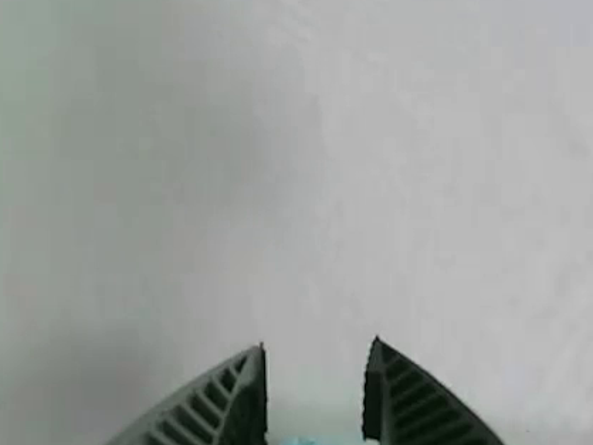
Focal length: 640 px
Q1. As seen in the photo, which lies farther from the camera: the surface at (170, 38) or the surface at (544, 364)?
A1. surface at (170, 38)

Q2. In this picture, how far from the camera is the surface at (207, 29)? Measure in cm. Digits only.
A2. 22.6

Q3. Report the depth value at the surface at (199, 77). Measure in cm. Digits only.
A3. 22.4

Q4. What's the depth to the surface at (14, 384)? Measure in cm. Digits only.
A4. 21.9

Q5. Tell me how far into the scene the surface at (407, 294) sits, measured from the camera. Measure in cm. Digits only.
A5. 20.4

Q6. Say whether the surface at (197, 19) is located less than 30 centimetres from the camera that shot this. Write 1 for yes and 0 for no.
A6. 1

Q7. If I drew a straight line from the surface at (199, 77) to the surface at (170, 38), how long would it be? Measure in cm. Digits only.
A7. 1.8

